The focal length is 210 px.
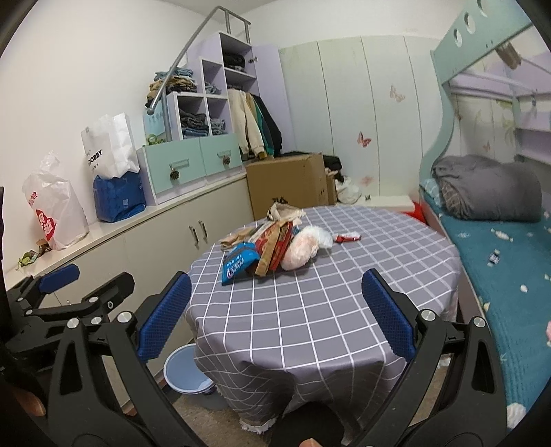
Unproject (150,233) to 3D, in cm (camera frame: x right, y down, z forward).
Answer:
(-52.4, 8.4, 78.3)

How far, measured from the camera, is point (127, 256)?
67.9 cm

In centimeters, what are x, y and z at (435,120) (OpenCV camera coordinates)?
(133.7, -77.5, 125.7)

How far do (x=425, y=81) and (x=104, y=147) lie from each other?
2.237 metres

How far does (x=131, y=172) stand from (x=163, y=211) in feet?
0.827

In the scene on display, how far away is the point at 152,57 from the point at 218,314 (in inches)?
67.84

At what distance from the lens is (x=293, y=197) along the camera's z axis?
128.9cm

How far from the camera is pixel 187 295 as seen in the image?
0.103 m

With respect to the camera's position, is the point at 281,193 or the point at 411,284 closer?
the point at 411,284

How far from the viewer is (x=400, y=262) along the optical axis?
1.094ft

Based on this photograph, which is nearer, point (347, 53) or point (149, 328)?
point (149, 328)

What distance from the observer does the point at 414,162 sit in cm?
147.0

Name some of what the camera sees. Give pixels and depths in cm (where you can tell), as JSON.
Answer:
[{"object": "blue bin", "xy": [186, 371], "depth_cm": 67.6}, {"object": "crumpled clear bag", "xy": [303, 249]}, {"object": "blue snack packet", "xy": [237, 263], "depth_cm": 37.2}, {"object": "bunk bed", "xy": [500, 261]}, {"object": "round table", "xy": [309, 309], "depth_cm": 28.2}, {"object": "small red wrapper", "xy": [345, 236], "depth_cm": 45.1}]

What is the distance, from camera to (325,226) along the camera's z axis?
1.799ft

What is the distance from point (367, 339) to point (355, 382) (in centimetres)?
6.1

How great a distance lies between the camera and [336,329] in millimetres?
236

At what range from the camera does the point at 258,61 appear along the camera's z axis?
5.343 feet
